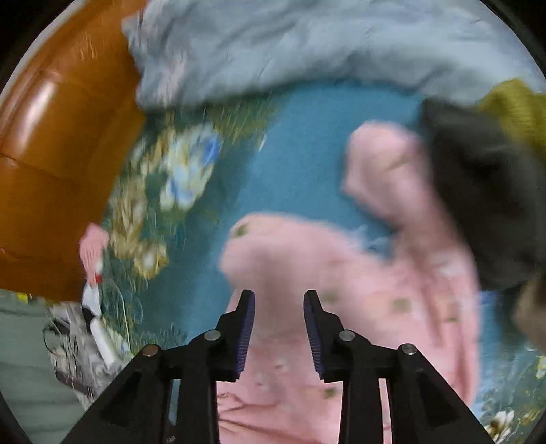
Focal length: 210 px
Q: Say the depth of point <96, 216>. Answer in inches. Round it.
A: 20 inches
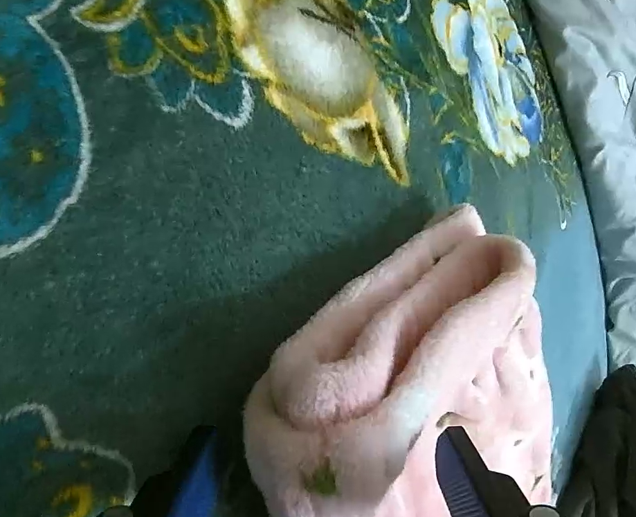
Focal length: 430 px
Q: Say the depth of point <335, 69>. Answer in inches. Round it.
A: 7 inches
